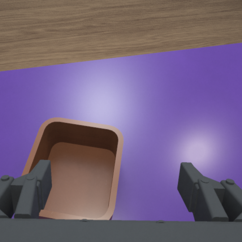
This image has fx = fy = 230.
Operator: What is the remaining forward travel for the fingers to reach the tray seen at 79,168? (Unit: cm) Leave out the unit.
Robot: 6.7
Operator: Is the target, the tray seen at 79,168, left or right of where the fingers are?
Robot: left
